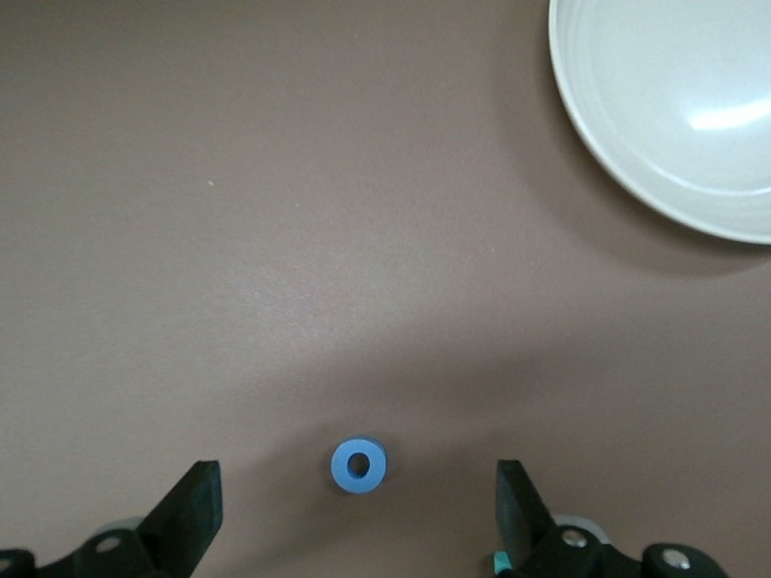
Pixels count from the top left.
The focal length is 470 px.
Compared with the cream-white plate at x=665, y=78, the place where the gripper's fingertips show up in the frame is lower.
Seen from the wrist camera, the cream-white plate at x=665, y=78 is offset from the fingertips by 150 millimetres right.
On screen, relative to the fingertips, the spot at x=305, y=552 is lower.
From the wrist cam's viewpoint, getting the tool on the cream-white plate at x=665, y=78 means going up.
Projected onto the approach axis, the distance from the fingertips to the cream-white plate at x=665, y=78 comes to 84 millimetres.
